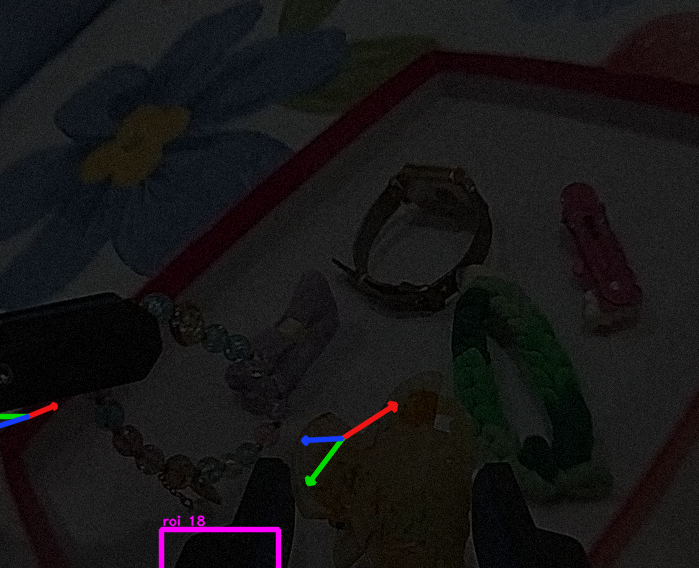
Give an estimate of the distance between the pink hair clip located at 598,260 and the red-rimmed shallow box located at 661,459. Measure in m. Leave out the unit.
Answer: 0.086
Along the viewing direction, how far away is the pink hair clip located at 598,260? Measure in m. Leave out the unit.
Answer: 0.207
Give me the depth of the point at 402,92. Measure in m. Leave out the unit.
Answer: 0.326
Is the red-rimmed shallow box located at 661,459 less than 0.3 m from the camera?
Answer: yep
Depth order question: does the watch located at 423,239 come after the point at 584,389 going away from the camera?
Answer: yep
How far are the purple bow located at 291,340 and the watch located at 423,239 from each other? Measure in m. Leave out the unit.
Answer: 0.069
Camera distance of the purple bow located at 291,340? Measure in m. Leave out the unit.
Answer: 0.239
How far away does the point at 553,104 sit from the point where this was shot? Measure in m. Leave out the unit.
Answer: 0.285
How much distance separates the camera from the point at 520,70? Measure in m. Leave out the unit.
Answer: 0.291
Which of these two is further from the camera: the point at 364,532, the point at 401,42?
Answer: point at 401,42
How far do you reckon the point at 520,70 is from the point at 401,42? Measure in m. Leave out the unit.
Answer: 0.098
